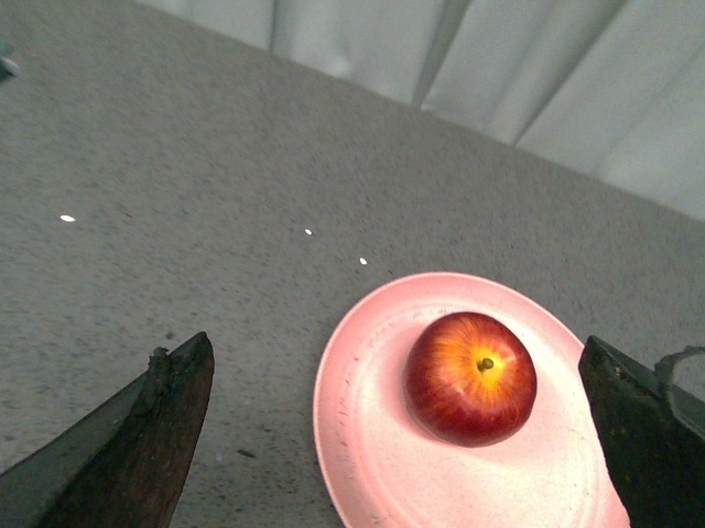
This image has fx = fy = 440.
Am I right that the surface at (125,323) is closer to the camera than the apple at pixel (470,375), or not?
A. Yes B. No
B
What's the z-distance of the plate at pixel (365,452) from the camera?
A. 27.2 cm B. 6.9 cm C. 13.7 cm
A
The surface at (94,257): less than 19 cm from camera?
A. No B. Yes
A
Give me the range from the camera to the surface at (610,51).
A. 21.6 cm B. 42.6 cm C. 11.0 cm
B
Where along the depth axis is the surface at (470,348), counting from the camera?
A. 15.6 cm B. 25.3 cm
B
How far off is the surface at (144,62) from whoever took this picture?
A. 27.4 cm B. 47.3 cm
B
